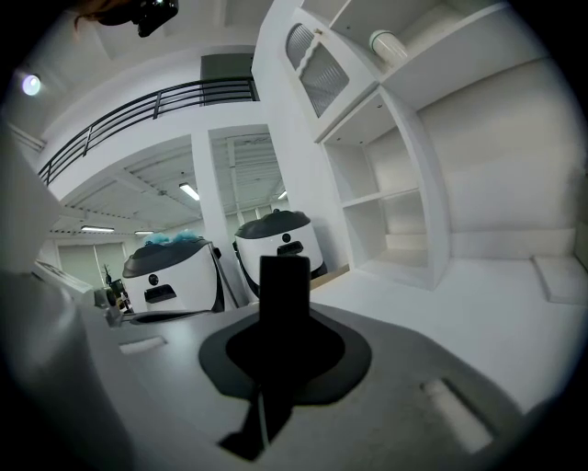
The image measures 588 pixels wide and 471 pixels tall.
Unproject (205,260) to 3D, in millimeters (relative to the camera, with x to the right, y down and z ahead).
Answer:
(-480, 156, 693)

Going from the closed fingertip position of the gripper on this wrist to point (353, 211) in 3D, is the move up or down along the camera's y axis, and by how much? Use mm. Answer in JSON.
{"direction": "up", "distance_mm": 131}

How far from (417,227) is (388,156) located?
0.998ft

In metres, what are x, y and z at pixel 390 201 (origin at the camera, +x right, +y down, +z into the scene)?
(0.420, -0.132, 0.509)

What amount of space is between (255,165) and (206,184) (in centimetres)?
200.5

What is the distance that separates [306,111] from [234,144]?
2.231 metres

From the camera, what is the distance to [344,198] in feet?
1.495

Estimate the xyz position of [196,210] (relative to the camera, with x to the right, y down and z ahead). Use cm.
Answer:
(-329.9, -79.1, 421.6)

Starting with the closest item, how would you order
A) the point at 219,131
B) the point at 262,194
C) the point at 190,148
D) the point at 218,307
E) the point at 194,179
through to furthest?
the point at 218,307 < the point at 219,131 < the point at 190,148 < the point at 194,179 < the point at 262,194

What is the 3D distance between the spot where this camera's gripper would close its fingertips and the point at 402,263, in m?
0.469

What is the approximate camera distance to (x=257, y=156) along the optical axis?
2.696 metres

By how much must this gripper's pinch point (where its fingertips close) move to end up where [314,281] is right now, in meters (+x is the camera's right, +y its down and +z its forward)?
(0.122, 0.189, 0.549)

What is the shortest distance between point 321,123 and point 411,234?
52.5cm

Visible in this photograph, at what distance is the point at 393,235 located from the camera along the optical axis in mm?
507

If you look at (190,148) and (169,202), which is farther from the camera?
(169,202)

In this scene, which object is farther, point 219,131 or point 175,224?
point 175,224

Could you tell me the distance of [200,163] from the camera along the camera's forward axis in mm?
1278

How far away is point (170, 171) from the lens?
2.012 m

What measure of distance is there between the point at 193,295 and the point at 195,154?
1517 mm

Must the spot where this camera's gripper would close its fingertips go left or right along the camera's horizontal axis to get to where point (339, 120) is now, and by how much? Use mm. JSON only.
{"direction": "right", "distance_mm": 151}

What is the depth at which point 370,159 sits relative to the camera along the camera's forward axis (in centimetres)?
52.8

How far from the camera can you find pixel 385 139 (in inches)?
16.91

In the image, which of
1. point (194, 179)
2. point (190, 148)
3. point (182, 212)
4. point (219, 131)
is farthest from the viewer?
point (182, 212)

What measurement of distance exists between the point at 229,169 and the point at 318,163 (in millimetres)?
2636

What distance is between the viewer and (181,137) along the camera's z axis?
1194mm

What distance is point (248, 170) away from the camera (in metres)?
3.153

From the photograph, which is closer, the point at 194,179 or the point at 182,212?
the point at 194,179
